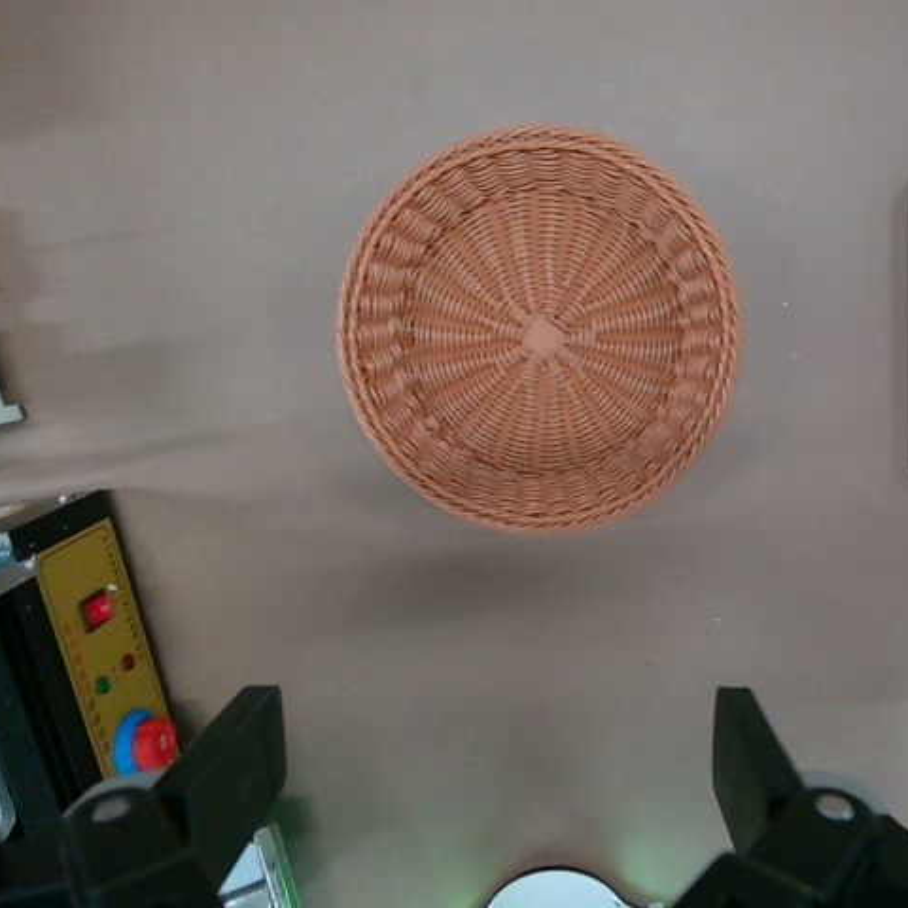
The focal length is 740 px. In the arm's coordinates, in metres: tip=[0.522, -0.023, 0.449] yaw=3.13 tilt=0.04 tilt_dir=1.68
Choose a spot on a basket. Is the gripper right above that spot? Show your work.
Basket: at (540, 307)
Going straight down, the gripper lands at: (538, 419)
Offset right in the image ≈ 0.002 m
Offset up in the image ≈ 0.089 m
Image right, in the arm's axes = (cos(yaw), sin(yaw)) = (cos(3.13), sin(3.13)) = (-1.000, 0.012)
Image up, in the arm's axes = (-sin(yaw), cos(yaw)) = (-0.012, -1.000)
Move = offset right × image right + offset up × image up = 0.002 × (-1.000, 0.012) + 0.089 × (-0.012, -1.000) = (-0.003, -0.089) m
Goal = tip + move = (0.522, -0.023) + (-0.003, -0.089) = (0.519, -0.112) m
Length of the move = √((-0.003)² + (-0.089)²) = 0.089 m
Lined up (within 0.02 m)? 0.089 ≥ 0.02, so no
